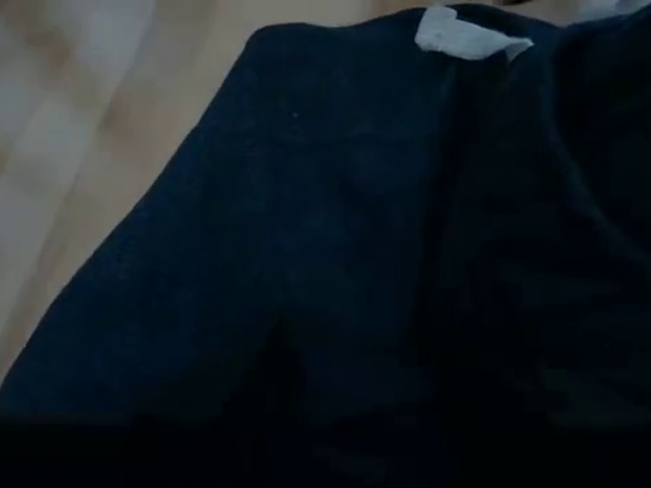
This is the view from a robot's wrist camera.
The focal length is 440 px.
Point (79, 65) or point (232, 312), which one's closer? point (232, 312)
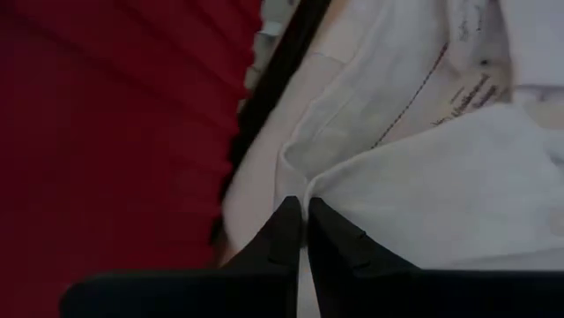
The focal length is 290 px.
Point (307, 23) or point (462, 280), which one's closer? point (462, 280)
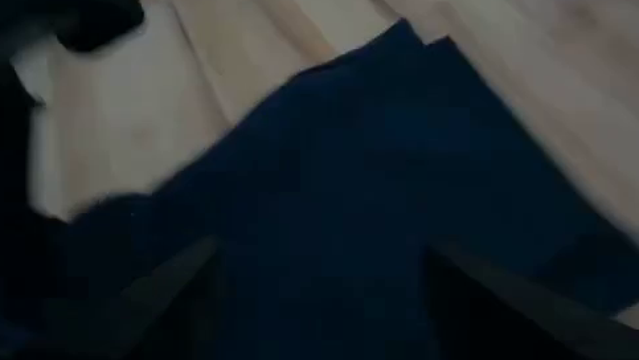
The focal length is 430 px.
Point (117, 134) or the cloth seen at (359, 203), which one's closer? the cloth seen at (359, 203)
